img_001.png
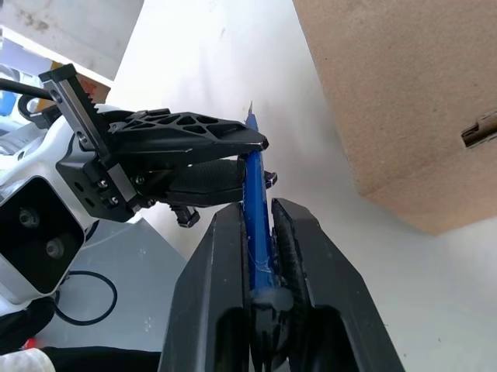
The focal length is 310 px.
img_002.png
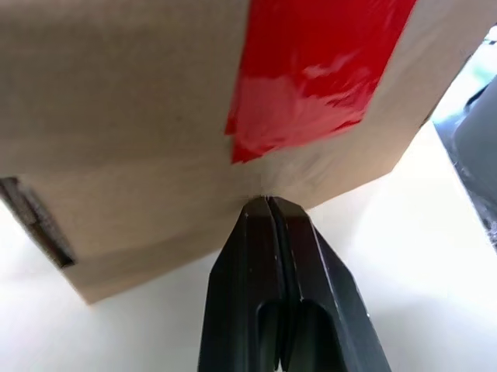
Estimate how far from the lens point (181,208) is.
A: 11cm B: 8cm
B
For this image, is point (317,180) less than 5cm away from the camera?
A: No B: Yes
A
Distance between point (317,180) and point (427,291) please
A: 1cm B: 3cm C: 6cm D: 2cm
C
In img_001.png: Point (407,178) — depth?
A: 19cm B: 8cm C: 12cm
B
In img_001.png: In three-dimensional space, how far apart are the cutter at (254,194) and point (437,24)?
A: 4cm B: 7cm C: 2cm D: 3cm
B
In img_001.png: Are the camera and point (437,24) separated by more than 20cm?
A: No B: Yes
A
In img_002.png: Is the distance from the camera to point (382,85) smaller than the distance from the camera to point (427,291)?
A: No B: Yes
B
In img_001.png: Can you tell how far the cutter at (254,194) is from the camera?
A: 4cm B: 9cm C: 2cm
B
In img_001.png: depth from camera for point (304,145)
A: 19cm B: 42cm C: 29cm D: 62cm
A
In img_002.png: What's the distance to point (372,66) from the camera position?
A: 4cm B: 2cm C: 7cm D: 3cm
C
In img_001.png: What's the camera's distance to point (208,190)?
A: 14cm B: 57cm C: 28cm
A
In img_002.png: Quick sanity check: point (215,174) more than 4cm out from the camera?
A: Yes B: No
A
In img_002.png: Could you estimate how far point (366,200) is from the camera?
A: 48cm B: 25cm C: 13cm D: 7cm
C
